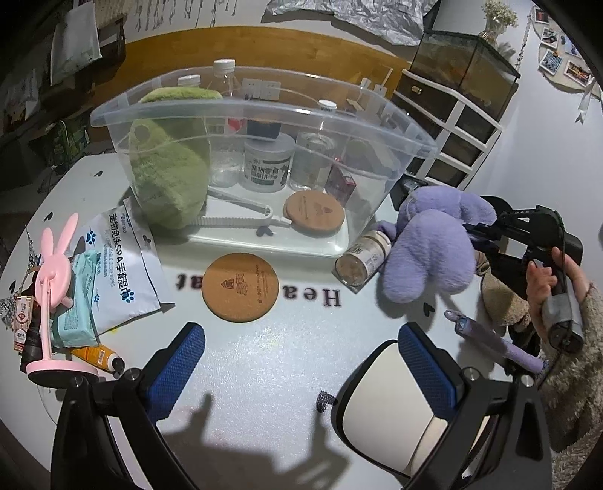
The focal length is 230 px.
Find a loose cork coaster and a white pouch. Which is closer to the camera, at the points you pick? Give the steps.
Loose cork coaster: at (239, 287), depth ~ 27.8 cm
White pouch: at (121, 263), depth ~ 24.6 cm
Comparison: 24.6 < 27.8
Answer: white pouch
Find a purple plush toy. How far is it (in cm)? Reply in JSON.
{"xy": [433, 241], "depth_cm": 23.8}
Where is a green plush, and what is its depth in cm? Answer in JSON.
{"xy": [170, 165], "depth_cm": 21.5}
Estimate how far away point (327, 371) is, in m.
0.242
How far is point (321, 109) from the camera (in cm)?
30.5
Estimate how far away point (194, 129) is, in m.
0.170
